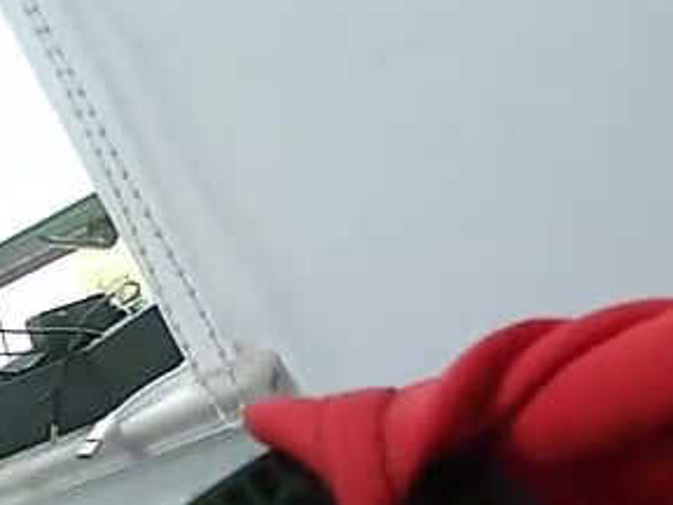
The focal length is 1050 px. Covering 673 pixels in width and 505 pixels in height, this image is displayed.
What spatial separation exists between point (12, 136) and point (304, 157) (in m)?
0.812

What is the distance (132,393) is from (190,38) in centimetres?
24.0

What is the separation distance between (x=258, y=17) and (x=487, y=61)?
0.422ft

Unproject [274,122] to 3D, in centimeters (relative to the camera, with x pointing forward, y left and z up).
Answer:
(59.1, 3.4, 7.2)

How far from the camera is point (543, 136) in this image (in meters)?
0.543

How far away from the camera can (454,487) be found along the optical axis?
12.3 cm

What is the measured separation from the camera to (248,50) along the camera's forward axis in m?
0.586

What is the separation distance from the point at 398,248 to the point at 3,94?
86.4 centimetres

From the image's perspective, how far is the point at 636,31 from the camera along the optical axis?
516mm

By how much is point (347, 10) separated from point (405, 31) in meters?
0.034

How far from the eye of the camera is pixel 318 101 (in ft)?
1.901

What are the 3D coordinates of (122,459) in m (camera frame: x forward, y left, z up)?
(0.656, 0.130, -0.127)

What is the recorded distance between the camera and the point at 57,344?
73.1cm

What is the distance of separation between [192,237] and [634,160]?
0.254 meters

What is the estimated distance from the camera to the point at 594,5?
0.520 m

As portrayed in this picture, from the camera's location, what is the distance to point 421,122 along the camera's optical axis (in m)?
0.563

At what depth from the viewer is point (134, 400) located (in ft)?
2.189

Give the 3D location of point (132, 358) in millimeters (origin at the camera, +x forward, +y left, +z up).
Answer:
(702, 133, -70)
